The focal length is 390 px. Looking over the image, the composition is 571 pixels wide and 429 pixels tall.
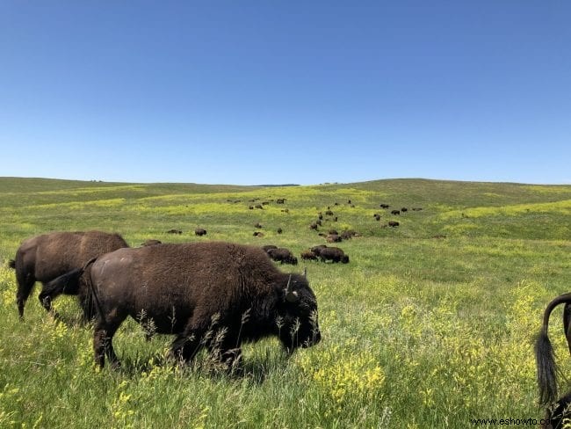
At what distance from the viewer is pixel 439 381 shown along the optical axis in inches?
173

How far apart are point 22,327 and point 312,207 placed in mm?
43012

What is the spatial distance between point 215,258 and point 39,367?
234 centimetres

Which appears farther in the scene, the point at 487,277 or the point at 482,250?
the point at 482,250

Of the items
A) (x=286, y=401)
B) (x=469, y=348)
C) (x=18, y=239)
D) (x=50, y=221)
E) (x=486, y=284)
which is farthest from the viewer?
(x=50, y=221)

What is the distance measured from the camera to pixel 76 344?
4.96 metres

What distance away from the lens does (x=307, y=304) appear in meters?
5.62

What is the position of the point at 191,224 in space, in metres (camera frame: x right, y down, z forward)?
(-8.75, 0.94, 35.97)

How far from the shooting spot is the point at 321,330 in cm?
681

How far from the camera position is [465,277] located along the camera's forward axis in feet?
61.2

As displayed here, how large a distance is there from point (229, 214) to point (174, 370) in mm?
38073

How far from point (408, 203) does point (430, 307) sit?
45321 mm

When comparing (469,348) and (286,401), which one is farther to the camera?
(469,348)

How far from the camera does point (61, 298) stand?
855 cm

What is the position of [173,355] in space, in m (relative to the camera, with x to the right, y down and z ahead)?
(-1.38, 1.74, 4.79)

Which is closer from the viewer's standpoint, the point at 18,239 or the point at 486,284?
the point at 486,284

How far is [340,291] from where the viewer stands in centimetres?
1248

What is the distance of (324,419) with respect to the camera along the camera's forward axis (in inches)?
139

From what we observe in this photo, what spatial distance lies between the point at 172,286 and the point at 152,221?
117ft

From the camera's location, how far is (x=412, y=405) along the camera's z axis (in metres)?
3.95

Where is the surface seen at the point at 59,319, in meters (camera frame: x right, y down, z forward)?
(-3.80, 1.76, 6.51)

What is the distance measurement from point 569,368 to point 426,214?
4105 centimetres

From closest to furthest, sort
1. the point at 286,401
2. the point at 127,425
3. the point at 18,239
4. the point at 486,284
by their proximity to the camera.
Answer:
1. the point at 127,425
2. the point at 286,401
3. the point at 486,284
4. the point at 18,239
